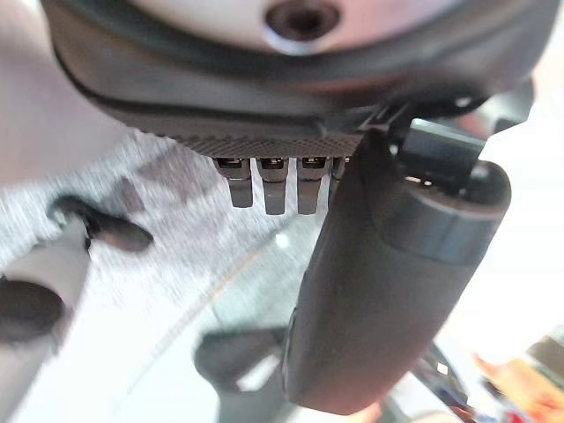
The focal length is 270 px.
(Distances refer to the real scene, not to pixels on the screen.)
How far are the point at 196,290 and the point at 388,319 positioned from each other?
0.703 meters

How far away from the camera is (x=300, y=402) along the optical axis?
4.14 inches

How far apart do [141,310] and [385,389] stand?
74.4cm

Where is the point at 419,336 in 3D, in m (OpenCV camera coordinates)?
(0.033, 0.031, 0.071)

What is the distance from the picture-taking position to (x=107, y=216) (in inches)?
21.88

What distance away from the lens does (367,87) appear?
1.94 inches

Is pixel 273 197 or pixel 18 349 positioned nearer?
pixel 273 197

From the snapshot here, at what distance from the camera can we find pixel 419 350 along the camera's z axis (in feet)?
0.248

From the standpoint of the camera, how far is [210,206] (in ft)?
2.048

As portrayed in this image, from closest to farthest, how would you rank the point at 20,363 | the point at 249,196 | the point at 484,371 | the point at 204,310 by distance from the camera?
the point at 249,196 → the point at 20,363 → the point at 484,371 → the point at 204,310

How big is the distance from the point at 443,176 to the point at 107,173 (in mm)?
638

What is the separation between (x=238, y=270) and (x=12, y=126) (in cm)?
58.8

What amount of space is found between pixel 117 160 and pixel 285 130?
600mm

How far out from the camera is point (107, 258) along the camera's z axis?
60.7cm

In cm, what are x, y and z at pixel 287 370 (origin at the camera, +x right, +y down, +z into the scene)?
(-0.3, 5.9, 10.6)

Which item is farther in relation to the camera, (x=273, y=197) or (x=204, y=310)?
(x=204, y=310)

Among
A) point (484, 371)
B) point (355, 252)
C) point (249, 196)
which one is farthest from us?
point (484, 371)

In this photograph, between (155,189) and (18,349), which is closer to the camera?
(18,349)

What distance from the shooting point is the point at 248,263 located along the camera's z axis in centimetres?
71.1

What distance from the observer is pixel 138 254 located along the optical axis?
1.968ft

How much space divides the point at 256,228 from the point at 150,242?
0.798 ft

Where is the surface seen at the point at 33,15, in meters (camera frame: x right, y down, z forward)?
(-0.129, -0.102, 0.125)

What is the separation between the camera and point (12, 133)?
0.156 metres
